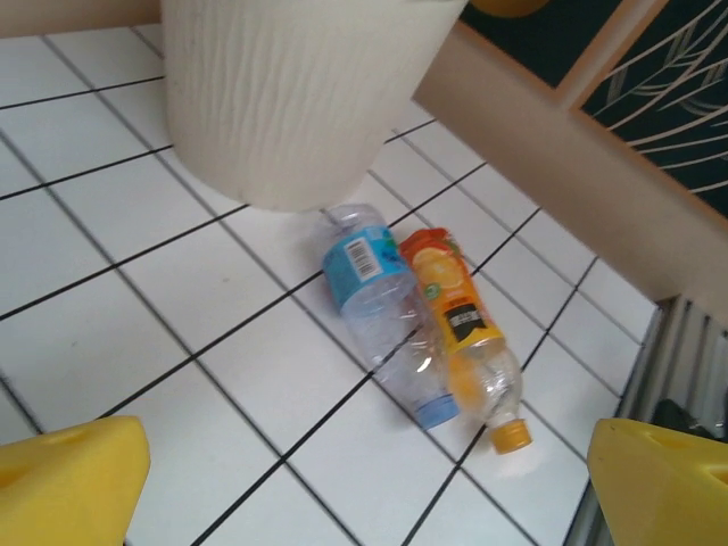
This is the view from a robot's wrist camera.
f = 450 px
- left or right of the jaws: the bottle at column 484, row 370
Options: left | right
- right
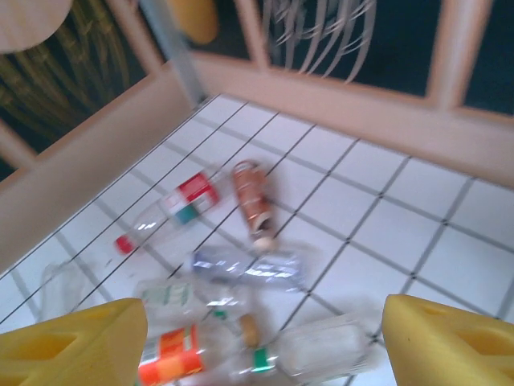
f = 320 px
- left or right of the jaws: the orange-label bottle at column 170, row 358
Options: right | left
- left
